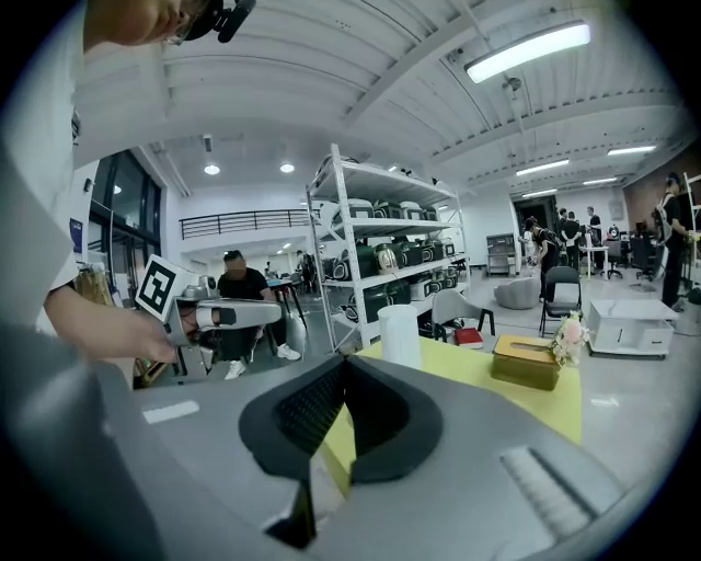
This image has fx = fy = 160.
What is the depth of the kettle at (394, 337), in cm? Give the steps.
Real span ≈ 13.2 cm
Edges: (380, 339), (419, 335)
Apparent span = sqrt((419 - 380)^2 + (339 - 335)^2) = 39 px
Depth = focal length * real span / apparent span = 160 * 13.2 / 39 = 54.2 cm
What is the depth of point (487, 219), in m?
4.154
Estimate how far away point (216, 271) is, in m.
6.082
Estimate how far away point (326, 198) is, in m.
1.654
